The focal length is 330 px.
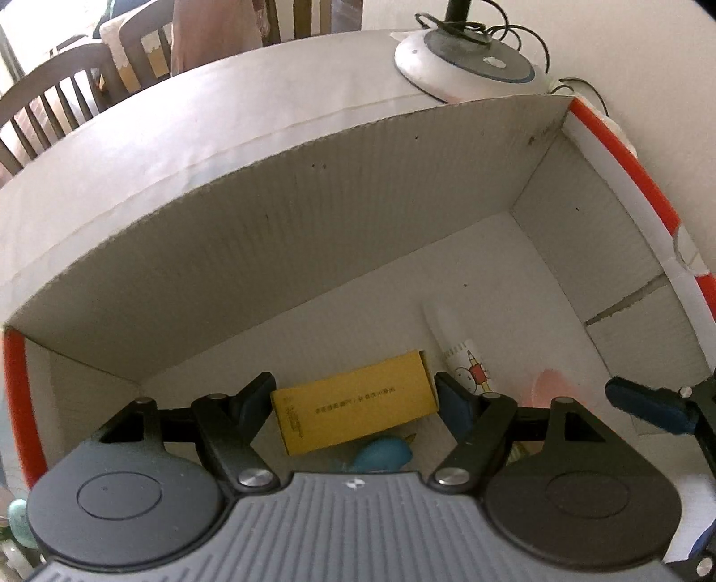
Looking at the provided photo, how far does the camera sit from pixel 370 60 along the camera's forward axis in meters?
0.29

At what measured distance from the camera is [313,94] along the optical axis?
0.26 meters

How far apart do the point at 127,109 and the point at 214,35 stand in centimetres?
45.2

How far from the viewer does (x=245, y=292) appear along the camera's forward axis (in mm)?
144

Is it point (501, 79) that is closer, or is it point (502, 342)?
point (502, 342)

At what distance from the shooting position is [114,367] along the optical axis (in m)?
0.13

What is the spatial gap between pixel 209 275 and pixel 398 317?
0.10 metres

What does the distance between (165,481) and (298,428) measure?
3.17 inches

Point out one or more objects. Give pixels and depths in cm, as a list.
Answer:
- tabletop (178, 134): 23.9 cm

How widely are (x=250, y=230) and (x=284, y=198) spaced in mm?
17

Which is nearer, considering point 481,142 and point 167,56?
point 481,142

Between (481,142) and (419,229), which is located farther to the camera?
(419,229)

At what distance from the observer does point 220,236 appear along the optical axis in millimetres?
106

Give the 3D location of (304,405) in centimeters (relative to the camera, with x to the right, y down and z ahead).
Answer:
(-2.1, 4.4, 13.5)

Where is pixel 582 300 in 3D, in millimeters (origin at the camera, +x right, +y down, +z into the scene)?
(146, 0, 181)

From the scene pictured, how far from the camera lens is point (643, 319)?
5.35 inches

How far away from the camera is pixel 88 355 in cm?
10.9

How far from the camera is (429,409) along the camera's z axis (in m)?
0.14
